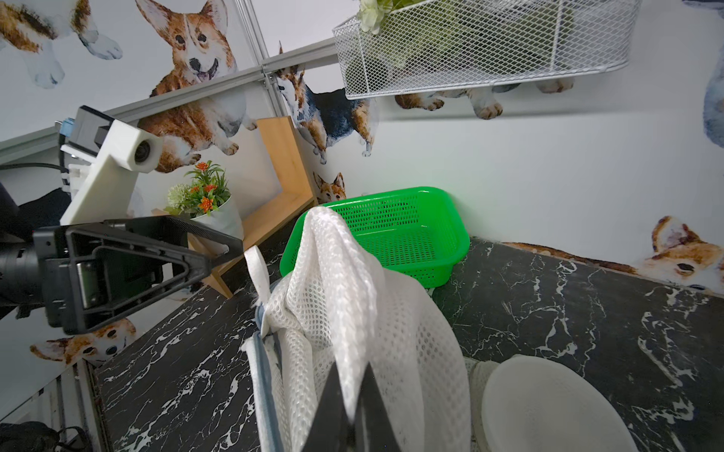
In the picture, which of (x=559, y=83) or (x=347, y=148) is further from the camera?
(x=347, y=148)

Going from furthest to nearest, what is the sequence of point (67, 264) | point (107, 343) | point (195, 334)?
point (107, 343) → point (195, 334) → point (67, 264)

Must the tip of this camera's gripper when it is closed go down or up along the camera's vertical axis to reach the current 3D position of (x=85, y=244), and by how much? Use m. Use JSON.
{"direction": "up", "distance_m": 0.040}

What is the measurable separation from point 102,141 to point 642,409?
0.649 meters

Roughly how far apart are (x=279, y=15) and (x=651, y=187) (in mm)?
837

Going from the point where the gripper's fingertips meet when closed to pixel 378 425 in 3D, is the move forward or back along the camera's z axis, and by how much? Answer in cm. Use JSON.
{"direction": "back", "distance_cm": 3.3}

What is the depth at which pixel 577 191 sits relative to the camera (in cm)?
46.2

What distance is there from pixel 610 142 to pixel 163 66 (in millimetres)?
905

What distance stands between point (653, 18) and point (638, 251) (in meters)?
0.340

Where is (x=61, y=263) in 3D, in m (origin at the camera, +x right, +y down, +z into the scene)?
(-0.203, 0.023, 0.177)

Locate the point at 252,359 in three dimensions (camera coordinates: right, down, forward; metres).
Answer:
(-0.057, 0.071, 0.147)

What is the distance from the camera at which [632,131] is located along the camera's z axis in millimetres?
381

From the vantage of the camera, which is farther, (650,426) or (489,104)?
(489,104)

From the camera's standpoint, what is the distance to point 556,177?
470mm

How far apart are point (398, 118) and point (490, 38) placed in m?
0.284

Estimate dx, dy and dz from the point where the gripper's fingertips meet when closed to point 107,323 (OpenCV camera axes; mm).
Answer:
(-180, 14, 90)

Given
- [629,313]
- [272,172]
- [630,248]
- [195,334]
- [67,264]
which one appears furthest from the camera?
[272,172]

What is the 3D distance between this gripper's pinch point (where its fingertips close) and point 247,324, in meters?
0.531

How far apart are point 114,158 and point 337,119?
1.881 ft

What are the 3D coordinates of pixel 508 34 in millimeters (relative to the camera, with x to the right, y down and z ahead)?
(195, -226, 314)

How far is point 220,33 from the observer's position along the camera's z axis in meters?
0.669

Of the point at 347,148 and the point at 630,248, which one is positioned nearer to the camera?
the point at 630,248

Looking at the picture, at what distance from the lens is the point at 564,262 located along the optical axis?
0.495m

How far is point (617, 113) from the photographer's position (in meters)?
0.381

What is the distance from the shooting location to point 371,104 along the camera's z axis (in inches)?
24.59

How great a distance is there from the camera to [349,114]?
68.4 centimetres

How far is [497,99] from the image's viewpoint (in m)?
0.463
